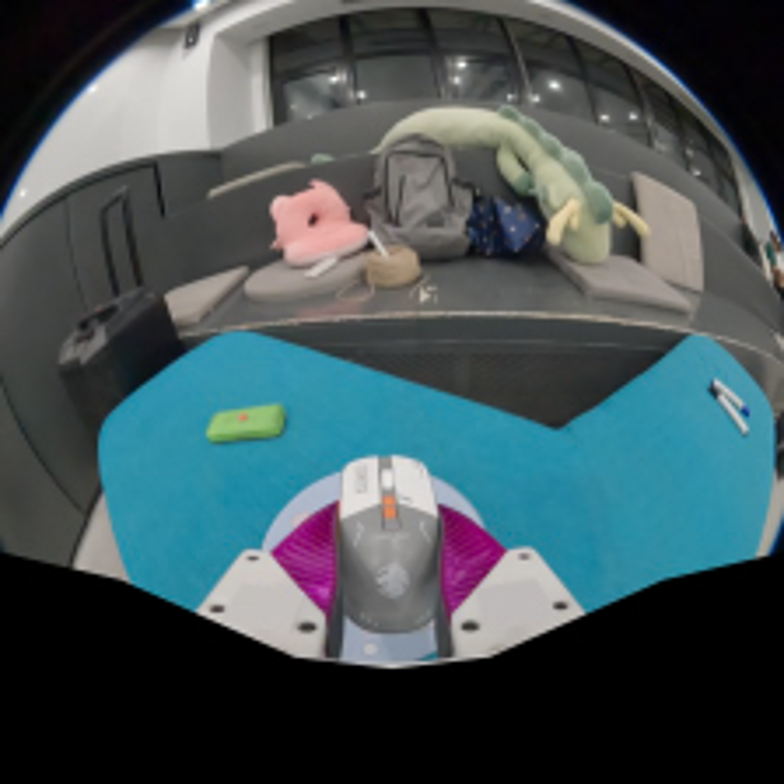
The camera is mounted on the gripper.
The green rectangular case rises 0.02m from the table.
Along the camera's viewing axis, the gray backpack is 0.81m out.
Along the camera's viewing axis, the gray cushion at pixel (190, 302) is 0.83m out.
